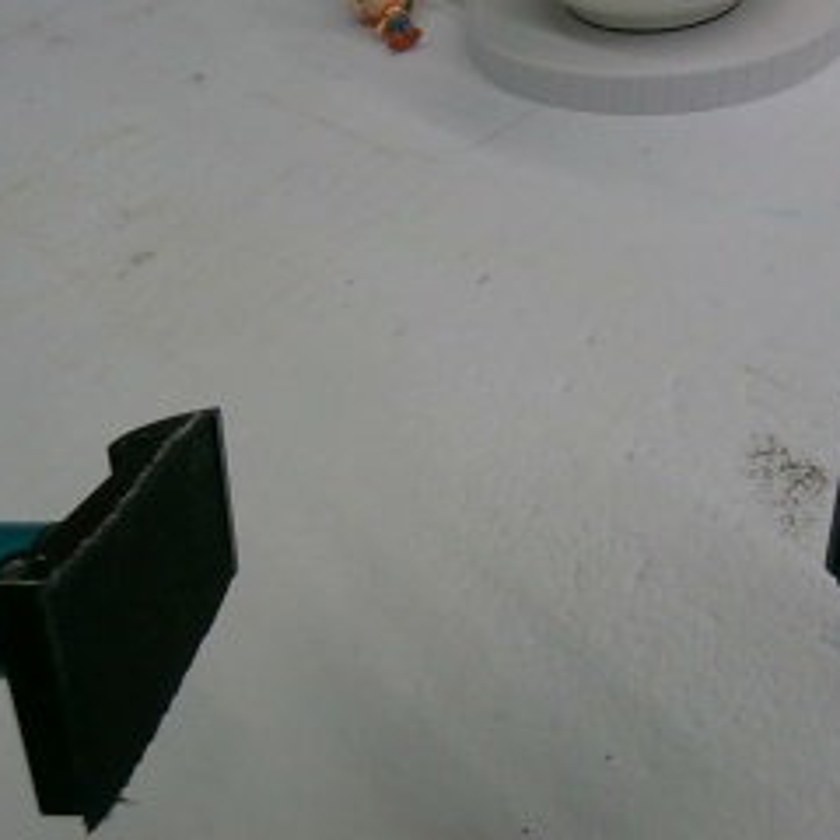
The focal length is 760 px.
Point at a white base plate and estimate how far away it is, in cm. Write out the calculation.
Location: (572, 64)
Endpoints: (474, 57), (834, 57)
Span in the image = 834 - 474 = 360 px
True span ≈ 14.4 cm
Distance from the camera = focal length × true span / span in the image = 760 × 14.4 / 360 = 30.4 cm
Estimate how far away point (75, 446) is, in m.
0.213
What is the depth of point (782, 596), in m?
0.158
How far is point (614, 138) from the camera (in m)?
0.283
